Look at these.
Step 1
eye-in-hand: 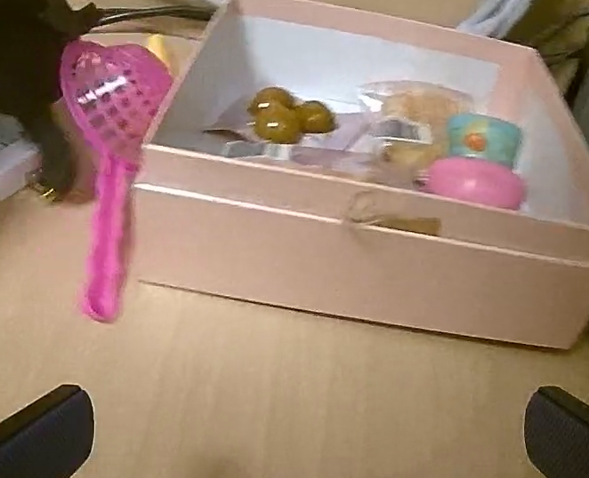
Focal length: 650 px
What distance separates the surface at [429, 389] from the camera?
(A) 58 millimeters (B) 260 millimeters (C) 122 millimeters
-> (B) 260 millimeters
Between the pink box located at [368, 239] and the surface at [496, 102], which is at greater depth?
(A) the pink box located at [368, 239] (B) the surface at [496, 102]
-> (B) the surface at [496, 102]
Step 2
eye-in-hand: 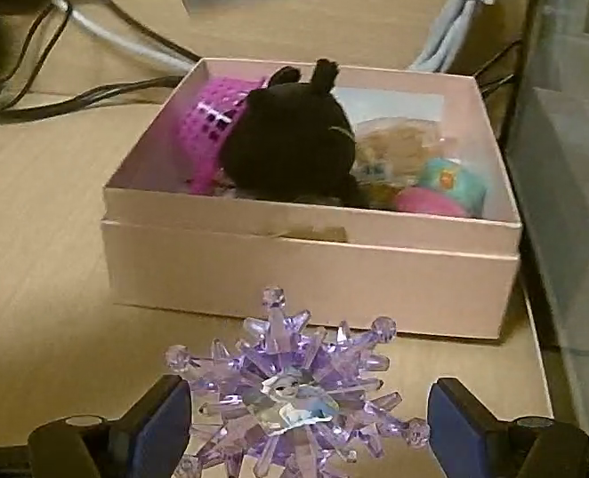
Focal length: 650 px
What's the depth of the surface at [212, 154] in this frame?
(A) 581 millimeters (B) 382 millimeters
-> (B) 382 millimeters
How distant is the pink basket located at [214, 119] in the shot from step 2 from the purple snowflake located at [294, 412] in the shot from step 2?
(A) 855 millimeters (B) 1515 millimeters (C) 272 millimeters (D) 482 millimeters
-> (C) 272 millimeters
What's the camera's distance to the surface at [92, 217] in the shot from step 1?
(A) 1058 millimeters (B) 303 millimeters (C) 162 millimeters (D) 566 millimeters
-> (B) 303 millimeters
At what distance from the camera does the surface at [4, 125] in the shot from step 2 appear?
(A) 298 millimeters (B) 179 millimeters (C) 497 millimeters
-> (C) 497 millimeters
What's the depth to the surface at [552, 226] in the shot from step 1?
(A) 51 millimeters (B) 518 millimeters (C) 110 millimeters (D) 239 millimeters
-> (D) 239 millimeters
